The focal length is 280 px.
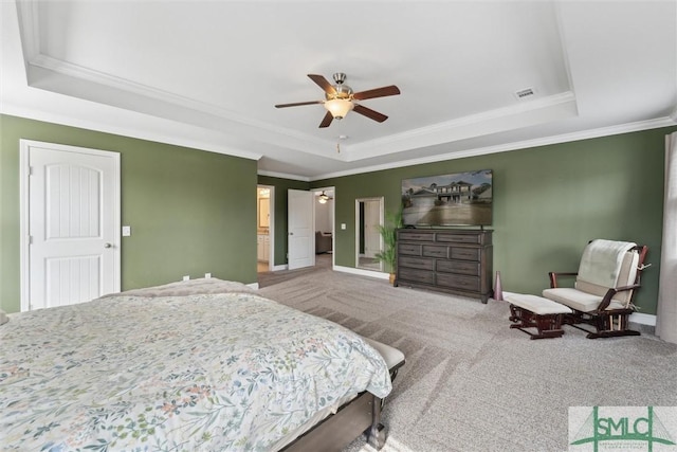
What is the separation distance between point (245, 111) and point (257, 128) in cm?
42

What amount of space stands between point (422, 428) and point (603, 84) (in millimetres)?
3160

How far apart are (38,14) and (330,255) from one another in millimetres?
8544

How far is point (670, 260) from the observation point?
299cm

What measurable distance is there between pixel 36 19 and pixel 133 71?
2.35 ft

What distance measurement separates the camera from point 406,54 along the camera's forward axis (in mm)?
2449

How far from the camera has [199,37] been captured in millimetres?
2230

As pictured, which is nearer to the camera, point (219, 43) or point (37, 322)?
point (37, 322)

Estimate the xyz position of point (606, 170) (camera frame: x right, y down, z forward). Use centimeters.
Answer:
(353, -72, 374)

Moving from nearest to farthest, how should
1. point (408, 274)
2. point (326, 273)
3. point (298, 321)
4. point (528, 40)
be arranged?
1. point (298, 321)
2. point (528, 40)
3. point (408, 274)
4. point (326, 273)

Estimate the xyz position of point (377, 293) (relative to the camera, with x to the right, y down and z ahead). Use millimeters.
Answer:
(664, 1164, 4883)

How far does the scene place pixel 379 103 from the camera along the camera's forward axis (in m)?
3.46

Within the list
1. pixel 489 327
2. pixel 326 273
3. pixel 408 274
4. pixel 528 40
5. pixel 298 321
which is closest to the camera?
pixel 298 321

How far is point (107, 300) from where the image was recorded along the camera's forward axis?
2.02 m

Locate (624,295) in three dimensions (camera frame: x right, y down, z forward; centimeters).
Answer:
(313, 76, 310)

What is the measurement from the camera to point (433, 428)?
1.79 m

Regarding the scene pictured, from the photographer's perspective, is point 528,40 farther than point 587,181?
No

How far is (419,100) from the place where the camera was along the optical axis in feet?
11.0

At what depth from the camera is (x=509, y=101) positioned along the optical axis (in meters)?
3.39

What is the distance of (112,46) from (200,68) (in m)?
0.65

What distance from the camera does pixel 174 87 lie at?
3021mm

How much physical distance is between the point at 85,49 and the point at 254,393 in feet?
9.97
